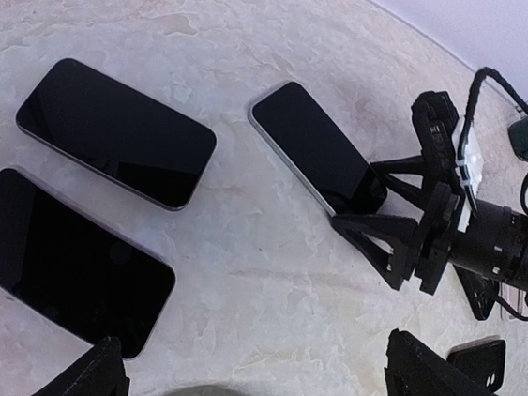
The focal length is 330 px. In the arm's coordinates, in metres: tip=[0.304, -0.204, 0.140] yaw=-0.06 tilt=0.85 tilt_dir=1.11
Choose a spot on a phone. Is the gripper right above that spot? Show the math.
Phone: pixel (311, 145)
Spot straight below the gripper: (174, 322)
Gap right in the picture ≈ 0.115 m
Gap up in the picture ≈ 0.147 m
Picture right, in the arm's axes = (cos(yaw), sin(yaw)) = (cos(-0.06), sin(-0.06)) = (0.998, -0.060)
Picture up, in the arm's axes = (-sin(yaw), cos(yaw)) = (0.060, 0.998)
Move = gap right * picture right + gap up * picture up = 0.115 * (0.998, -0.060) + 0.147 * (0.060, 0.998) = (0.124, 0.140) m
Goal = tip + move = (0.304, -0.204) + (0.124, 0.140) = (0.428, -0.064) m
Length of the move = sqrt(0.124^2 + 0.140^2) = 0.187 m
Lined up (within 0.02 m)? 0.187 >= 0.02, so no
